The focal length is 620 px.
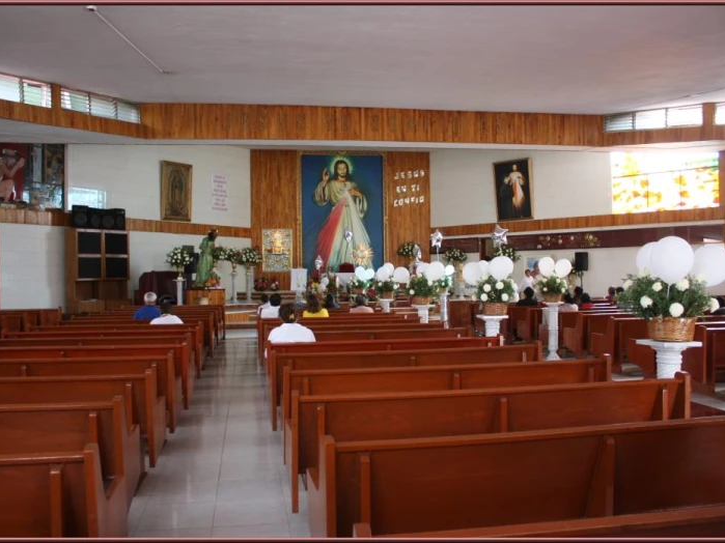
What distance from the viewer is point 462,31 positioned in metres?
7.74

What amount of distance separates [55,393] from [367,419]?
1990 millimetres

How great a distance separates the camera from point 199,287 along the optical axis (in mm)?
14371

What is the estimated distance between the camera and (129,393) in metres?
3.65

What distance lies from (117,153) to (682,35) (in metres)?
12.8

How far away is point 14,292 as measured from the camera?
1271cm

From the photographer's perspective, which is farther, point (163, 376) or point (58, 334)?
point (58, 334)

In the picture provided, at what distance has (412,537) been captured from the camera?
1558 mm

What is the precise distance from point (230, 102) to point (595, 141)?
7.06 m

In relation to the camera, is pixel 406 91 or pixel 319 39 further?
pixel 406 91

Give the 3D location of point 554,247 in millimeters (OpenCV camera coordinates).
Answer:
(5384, -685, 17448)

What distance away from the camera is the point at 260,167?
2039 cm

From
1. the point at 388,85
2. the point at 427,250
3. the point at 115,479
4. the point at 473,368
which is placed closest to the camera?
the point at 115,479

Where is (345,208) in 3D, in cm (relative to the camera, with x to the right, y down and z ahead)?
(-57, -214, 2104)

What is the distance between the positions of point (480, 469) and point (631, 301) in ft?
9.85

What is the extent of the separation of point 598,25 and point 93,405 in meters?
7.21

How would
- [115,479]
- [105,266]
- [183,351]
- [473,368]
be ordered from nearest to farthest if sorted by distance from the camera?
1. [115,479]
2. [473,368]
3. [183,351]
4. [105,266]

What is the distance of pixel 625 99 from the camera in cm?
1120

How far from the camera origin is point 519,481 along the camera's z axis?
2267 millimetres

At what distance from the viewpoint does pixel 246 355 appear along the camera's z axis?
1003 centimetres

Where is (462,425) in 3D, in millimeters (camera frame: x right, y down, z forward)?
(511, 790, 3182)

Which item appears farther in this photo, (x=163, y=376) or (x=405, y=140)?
(x=405, y=140)

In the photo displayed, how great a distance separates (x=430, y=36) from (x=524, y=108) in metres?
4.14
